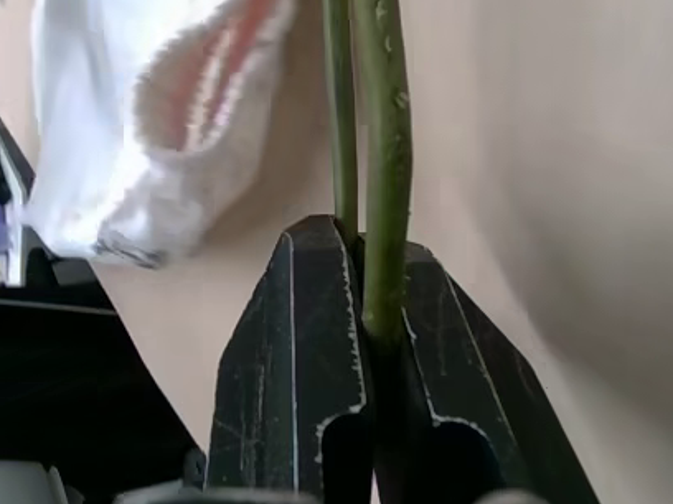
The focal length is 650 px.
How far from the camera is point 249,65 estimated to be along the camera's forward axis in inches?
5.55

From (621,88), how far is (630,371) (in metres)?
0.040

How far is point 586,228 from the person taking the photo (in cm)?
9.9

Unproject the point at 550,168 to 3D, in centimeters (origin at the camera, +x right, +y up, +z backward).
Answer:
(3.3, 1.3, -10.3)

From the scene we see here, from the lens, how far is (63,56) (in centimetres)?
28.7

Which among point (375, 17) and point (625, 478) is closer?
point (375, 17)

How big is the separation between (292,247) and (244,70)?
79 mm

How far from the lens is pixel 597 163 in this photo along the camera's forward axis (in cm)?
9.6

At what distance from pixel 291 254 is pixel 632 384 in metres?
0.055

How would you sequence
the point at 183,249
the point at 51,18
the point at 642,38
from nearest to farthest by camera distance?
the point at 642,38 < the point at 183,249 < the point at 51,18

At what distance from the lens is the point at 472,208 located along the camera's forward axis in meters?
0.117

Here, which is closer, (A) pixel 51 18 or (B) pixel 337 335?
(B) pixel 337 335

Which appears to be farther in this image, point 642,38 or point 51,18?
point 51,18

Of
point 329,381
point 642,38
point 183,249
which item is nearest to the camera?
point 329,381

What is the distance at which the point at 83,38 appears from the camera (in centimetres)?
27.6

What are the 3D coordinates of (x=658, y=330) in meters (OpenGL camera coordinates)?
(0.044, -0.011, -0.092)

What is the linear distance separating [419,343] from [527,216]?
0.164ft

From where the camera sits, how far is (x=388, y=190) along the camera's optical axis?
6.4cm

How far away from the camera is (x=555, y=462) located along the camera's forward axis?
60 millimetres

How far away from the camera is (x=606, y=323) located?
0.098m

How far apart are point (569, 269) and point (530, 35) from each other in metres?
0.038

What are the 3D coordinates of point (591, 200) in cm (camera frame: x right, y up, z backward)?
(3.8, 0.8, -9.8)
